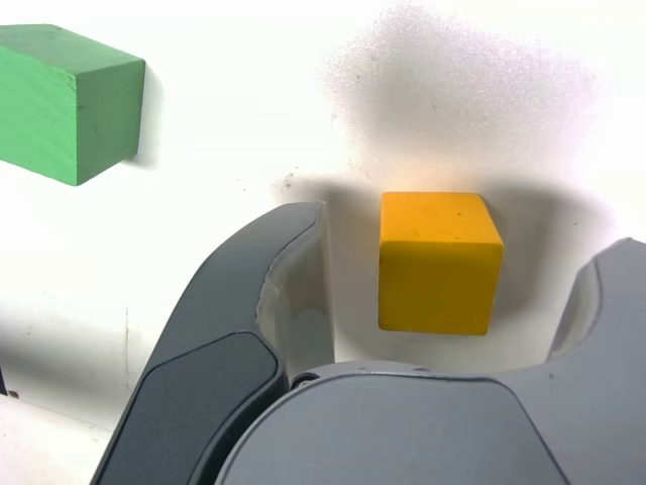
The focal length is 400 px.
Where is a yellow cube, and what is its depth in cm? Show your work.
Location: (441, 261)
Edge pixels: (379, 261), (501, 265)
Apparent size = √((501 − 379)² + (265 − 261)²) = 122 px
True size ≈ 3.6 cm
Distance = focal length × true size ÷ apparent size = 400 × 3.6 ÷ 122 = 11.8 cm
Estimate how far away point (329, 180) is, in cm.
16.5
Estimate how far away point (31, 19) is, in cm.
15.0
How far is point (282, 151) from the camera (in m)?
0.161
